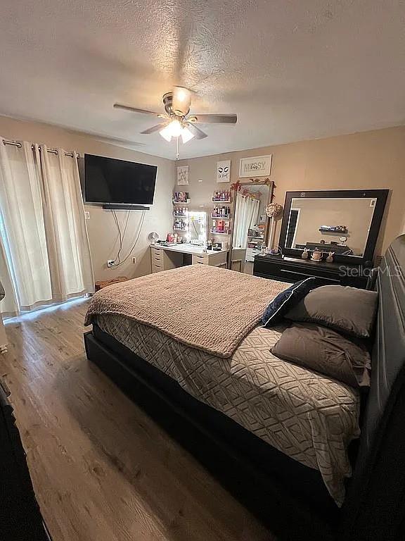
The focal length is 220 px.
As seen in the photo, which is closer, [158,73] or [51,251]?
[158,73]

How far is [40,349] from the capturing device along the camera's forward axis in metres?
2.41

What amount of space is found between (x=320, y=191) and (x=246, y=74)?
6.25ft

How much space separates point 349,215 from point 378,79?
1.54 meters

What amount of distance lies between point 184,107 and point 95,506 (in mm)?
2775

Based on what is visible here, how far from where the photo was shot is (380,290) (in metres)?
1.57

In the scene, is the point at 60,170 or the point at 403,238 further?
the point at 60,170

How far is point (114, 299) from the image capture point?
189 centimetres

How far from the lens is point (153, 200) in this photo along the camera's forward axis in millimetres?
4262

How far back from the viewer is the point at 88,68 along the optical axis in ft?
5.38

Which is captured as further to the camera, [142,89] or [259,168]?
[259,168]

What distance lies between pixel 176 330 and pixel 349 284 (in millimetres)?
2410

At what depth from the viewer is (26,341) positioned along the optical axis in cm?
252

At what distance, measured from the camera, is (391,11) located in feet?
3.59

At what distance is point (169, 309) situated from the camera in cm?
169

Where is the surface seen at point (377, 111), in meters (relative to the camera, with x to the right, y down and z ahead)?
(1.68, -1.52, 2.15)

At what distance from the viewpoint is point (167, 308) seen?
1699 millimetres

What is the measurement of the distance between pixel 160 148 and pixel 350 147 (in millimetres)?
2798

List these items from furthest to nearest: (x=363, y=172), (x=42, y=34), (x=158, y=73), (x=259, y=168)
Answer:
(x=259, y=168) > (x=363, y=172) > (x=158, y=73) > (x=42, y=34)

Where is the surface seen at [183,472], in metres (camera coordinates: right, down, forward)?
(-0.11, 1.20, 1.34)

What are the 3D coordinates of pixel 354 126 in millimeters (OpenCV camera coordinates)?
(1712, -1625, 2541)

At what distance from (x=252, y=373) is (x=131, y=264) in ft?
11.8

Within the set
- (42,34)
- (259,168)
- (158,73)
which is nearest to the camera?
(42,34)
